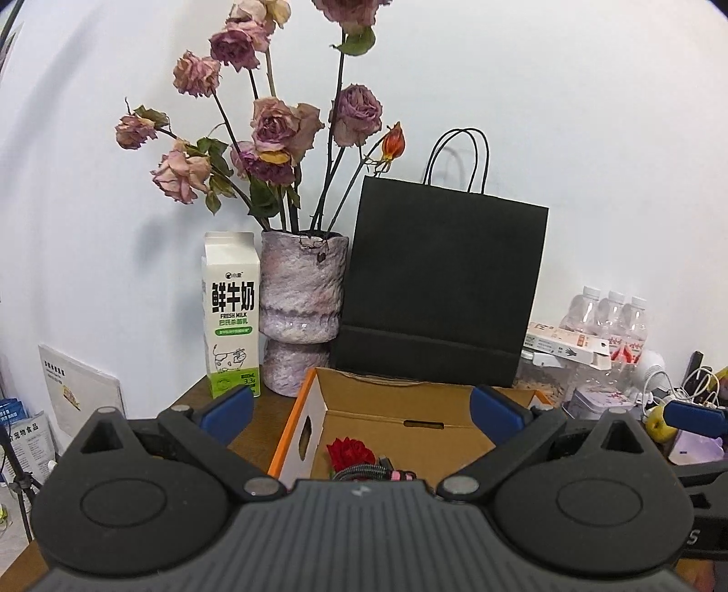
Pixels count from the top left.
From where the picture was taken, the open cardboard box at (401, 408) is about 450 millimeters away.
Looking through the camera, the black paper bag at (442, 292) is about 433 millimeters away.
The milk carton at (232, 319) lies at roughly 425 millimeters from the camera.
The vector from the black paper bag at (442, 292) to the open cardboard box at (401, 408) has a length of 167 millimeters.
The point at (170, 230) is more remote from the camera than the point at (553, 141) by 112 millimeters.
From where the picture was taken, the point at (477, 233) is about 411 millimeters away.
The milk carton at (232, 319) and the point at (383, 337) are 203 millimeters apart.
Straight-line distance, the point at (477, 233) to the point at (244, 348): 345 millimeters.
